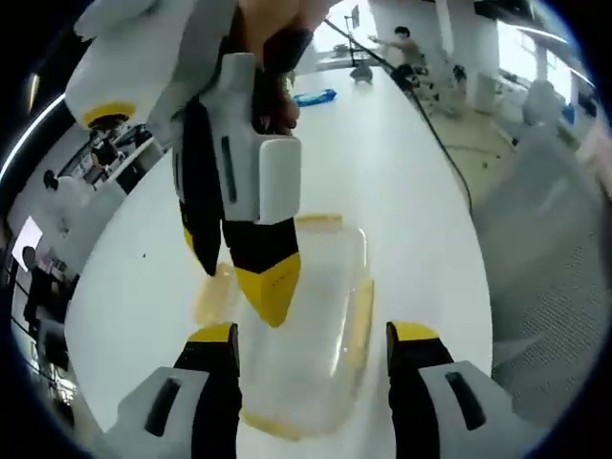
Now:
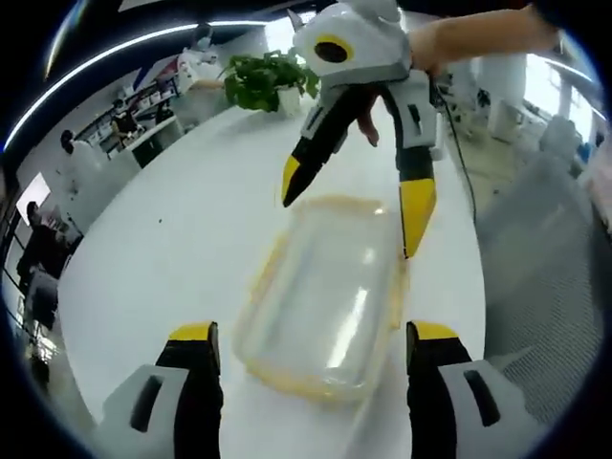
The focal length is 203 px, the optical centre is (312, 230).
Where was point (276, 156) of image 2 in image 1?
hidden
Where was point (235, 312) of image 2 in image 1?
hidden
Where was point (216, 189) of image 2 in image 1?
hidden
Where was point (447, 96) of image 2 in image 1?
[422, 76]
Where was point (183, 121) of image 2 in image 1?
[161, 141]
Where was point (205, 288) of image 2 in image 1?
[192, 325]
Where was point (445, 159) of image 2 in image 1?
[429, 144]
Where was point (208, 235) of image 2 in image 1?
[189, 268]
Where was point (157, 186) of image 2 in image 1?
[138, 217]
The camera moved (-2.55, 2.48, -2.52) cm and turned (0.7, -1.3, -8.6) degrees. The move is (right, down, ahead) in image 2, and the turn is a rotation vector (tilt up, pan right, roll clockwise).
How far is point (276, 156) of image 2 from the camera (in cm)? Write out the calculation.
Same point in image 1: hidden, so can't triangulate
Depth by eye ~ 45.2 cm
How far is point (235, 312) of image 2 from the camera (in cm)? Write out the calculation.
Same point in image 1: hidden, so can't triangulate
Depth by eye ~ 21.3 cm
